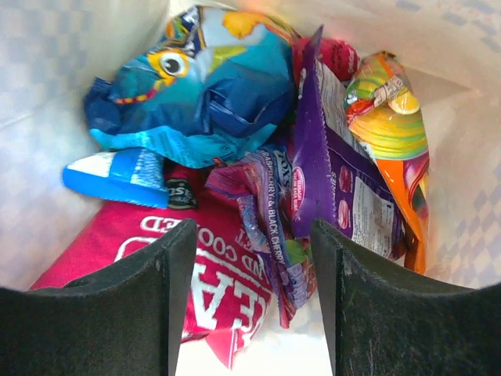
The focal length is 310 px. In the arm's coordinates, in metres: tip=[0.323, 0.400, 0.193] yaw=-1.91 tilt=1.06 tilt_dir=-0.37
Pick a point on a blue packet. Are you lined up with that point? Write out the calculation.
Blue packet: pixel (127, 175)
Where the gripper would land if it went straight down: (250, 229)
Gap right in the image ≈ -0.073 m
Gap up in the image ≈ 0.030 m
Image right, in the arm's axes = (cos(yaw), sin(yaw)) = (cos(-1.91), sin(-1.91)) = (-0.333, -0.943)
Image up, in the arm's axes = (-sin(yaw), cos(yaw)) = (0.943, -0.333)
Move = gap right · image right + gap up · image up = -0.073 · (-0.333, -0.943) + 0.030 · (0.943, -0.333) = (0.053, 0.059) m
Goal = tip + move = (0.323, 0.400) + (0.053, 0.059) = (0.376, 0.459) m
Length of the move = √(0.053² + 0.059²) = 0.079 m
Lined up (within 0.02 m)? 0.079 ≥ 0.02, so no
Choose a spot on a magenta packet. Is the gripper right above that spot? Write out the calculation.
Magenta packet: pixel (340, 188)
Where the gripper would land if it went straight down: (250, 229)
Gap right in the image ≈ 0.052 m
Gap up in the image ≈ 0.023 m
Image right, in the arm's axes = (cos(yaw), sin(yaw)) = (cos(-1.91), sin(-1.91)) = (-0.333, -0.943)
Image up, in the arm's axes = (-sin(yaw), cos(yaw)) = (0.943, -0.333)
Move = gap right · image right + gap up · image up = 0.052 · (-0.333, -0.943) + 0.023 · (0.943, -0.333) = (0.004, -0.057) m
Goal = tip + move = (0.323, 0.400) + (0.004, -0.057) = (0.327, 0.343) m
Length of the move = √(0.004² + (-0.057)²) = 0.057 m
Lined up (within 0.02 m)? 0.057 ≥ 0.02, so no
